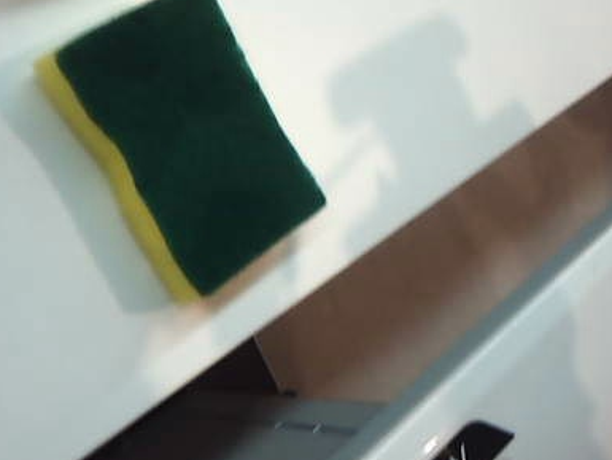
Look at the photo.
Looking at the picture, what's the actual width of the sponge? Measure in cm.

7

The length of the sponge is what? Measure in cm.

10

